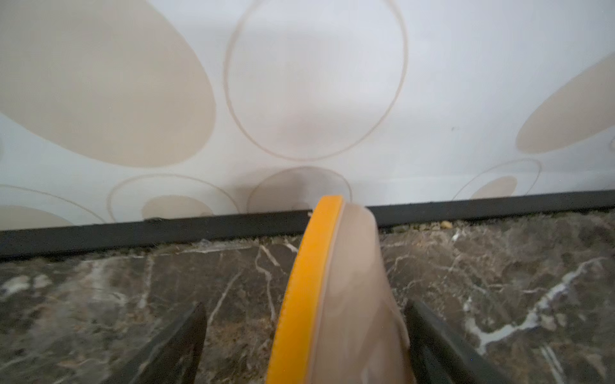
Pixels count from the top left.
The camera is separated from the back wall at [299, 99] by 5.0 inches.
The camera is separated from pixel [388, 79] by 5.0 inches.
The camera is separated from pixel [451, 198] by 9.5 inches.
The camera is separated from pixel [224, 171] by 6.5 inches.
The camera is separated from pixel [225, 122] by 5.2 inches.
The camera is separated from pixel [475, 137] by 7.0 inches.
